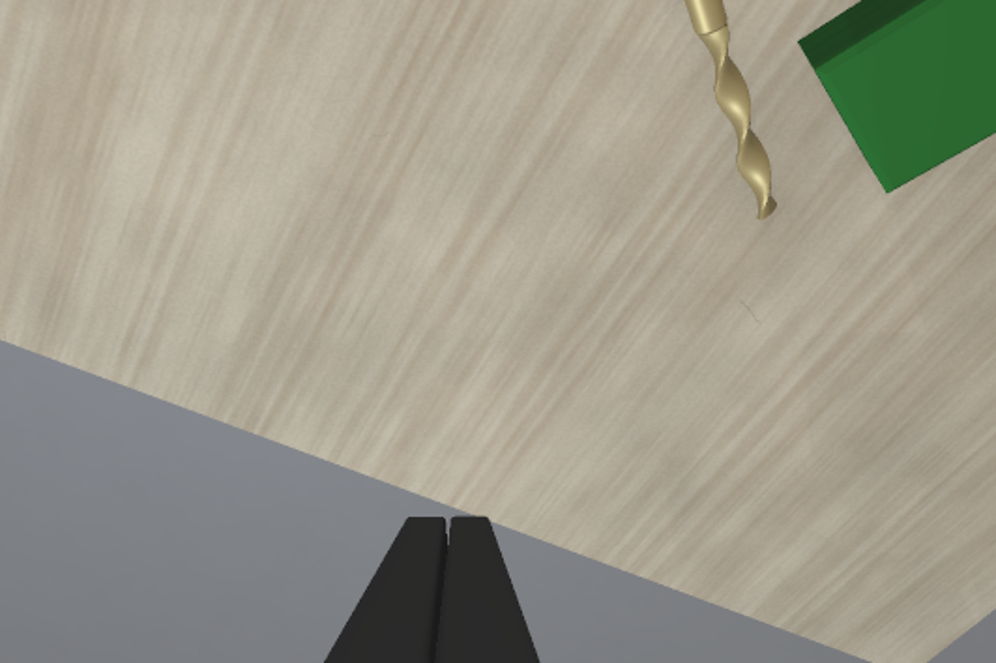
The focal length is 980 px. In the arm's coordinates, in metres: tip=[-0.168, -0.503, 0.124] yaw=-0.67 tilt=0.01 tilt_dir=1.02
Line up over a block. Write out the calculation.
Block: pixel (959, 64)
Going straight down, the gripper lands at: (483, 134)
Error right in the picture ~ 0.092 m
Error up in the picture ~ 0.022 m
Picture right, in the arm's axes = (cos(yaw), sin(yaw)) = (cos(-0.67), sin(-0.67)) = (0.784, -0.621)
Picture up, in the arm's axes = (-sin(yaw), cos(yaw)) = (0.621, 0.784)
Move = error right * picture right + error up * picture up = 0.092 * (0.784, -0.621) + 0.022 * (0.621, 0.784) = (0.086, -0.040) m
Target = tip + move = (-0.168, -0.503) + (0.086, -0.040) = (-0.082, -0.543) m
Length of the move = sqrt(0.086**2 + (-0.040)**2) = 0.095 m
Lined up to begin with (within 0.02 m)? 0.095 >= 0.02, so no
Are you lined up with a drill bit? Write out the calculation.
Drill bit: pixel (731, 92)
Going straight down, the gripper lands at: (483, 134)
Error right in the picture ~ 0.052 m
Error up in the picture ~ 0.012 m
Picture right, in the arm's axes = (cos(yaw), sin(yaw)) = (cos(-0.67), sin(-0.67)) = (0.784, -0.621)
Picture up, in the arm's axes = (-sin(yaw), cos(yaw)) = (0.621, 0.784)
Move = error right * picture right + error up * picture up = 0.052 * (0.784, -0.621) + 0.012 * (0.621, 0.784) = (0.048, -0.023) m
Target = tip + move = (-0.168, -0.503) + (0.048, -0.023) = (-0.120, -0.526) m
Length of the move = sqrt(0.048**2 + (-0.023)**2) = 0.053 m
Lined up (within 0.02 m)? 0.053 >= 0.02, so no
